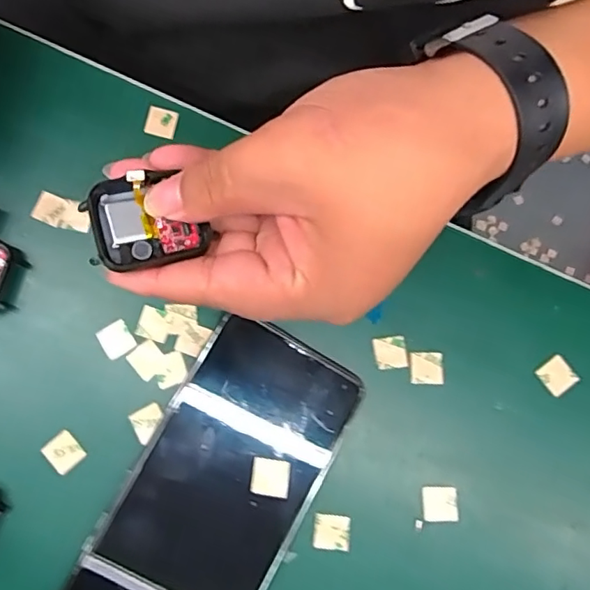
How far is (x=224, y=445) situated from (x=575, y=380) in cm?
17.8

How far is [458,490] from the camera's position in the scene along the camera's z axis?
0.945 ft

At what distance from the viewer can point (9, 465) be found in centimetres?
25.9

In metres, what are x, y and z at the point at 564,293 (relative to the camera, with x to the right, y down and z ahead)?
(0.134, -0.002, 0.301)

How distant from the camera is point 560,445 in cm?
30.0

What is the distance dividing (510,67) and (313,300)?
3.97 inches

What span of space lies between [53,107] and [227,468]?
8.27 inches

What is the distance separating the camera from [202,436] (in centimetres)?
26.1

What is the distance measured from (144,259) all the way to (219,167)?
0.04 metres

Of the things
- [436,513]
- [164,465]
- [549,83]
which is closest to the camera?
[549,83]

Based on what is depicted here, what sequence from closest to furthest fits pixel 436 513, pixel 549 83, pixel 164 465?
pixel 549 83
pixel 164 465
pixel 436 513

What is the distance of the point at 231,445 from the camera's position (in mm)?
262

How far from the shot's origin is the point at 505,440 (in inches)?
11.64

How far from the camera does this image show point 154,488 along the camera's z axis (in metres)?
0.26

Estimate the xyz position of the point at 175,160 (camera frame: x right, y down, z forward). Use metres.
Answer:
(-0.049, -0.054, 0.211)

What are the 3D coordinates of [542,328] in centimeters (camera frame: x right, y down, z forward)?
(12.3, 1.5, 30.0)

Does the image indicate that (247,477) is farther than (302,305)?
Yes

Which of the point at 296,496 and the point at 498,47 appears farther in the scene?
the point at 296,496

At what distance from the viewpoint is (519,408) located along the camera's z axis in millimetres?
298

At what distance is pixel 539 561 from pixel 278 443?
0.454 feet

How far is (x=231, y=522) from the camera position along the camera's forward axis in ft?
0.85

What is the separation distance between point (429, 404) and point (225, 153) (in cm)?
17.3
